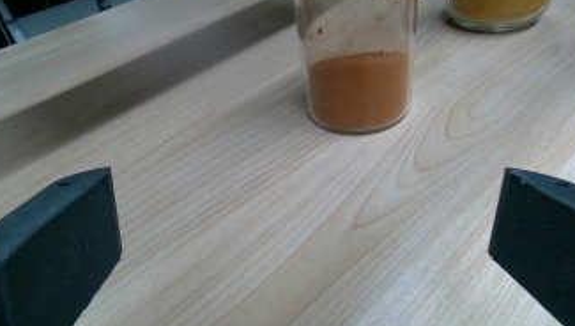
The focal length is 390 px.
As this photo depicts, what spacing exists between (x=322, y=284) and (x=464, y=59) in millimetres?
245

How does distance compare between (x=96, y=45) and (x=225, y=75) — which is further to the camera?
(x=96, y=45)

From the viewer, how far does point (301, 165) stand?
0.794 ft

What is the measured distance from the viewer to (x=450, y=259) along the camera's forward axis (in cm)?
17.7

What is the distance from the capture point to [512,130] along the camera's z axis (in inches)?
9.62

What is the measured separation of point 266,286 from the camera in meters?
0.18

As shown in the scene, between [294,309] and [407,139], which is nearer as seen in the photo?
[294,309]

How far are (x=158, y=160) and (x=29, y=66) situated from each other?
31.2cm

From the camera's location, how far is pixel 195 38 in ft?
1.47

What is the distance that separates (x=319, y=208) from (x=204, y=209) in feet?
0.22

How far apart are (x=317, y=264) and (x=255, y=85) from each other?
196 millimetres

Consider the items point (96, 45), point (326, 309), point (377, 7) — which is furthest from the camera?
point (96, 45)

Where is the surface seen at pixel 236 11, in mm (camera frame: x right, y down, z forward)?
(-69, -203, 509)

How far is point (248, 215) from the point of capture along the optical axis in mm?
213

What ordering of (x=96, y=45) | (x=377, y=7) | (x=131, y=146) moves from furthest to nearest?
(x=96, y=45) > (x=131, y=146) > (x=377, y=7)

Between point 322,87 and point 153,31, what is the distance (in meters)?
0.33

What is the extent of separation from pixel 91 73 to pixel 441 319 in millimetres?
400

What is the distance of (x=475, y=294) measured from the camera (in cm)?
16.2

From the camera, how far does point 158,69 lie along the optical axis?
390 mm

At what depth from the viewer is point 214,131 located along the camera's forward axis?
284 millimetres

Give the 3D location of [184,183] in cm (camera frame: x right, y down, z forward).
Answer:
(-6.5, 1.3, 24.1)

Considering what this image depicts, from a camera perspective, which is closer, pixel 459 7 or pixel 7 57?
pixel 459 7

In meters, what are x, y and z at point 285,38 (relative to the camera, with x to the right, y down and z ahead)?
(-0.003, -0.134, 0.412)
